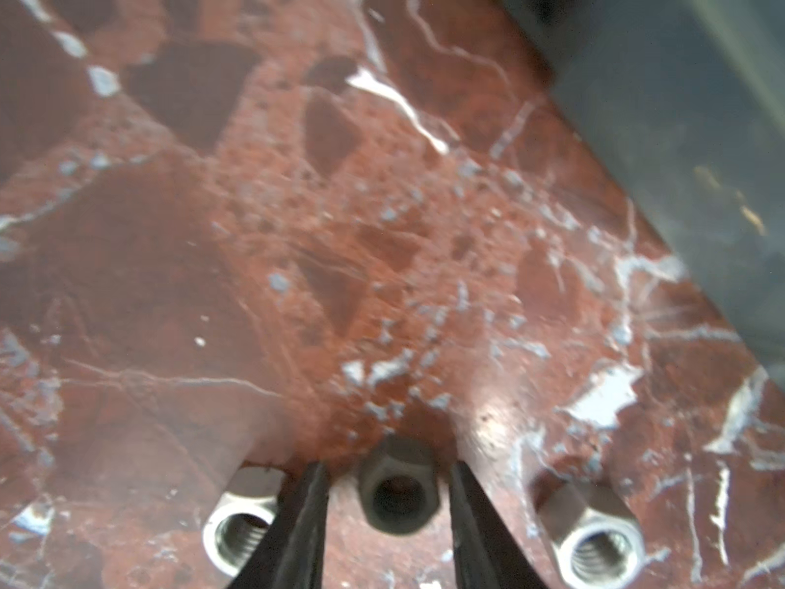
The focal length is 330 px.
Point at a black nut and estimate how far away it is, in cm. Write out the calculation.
Pixel: (398, 489)
Edges: (359, 489), (436, 480)
Apparent size = √((436 − 359)² + (489 − 480)²) = 78 px
True size ≈ 2.0 cm
Distance = focal length × true size / apparent size = 330 × 2.0 / 78 = 8.5 cm
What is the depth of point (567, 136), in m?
0.080
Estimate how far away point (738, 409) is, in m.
0.094
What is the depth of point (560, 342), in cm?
9.0
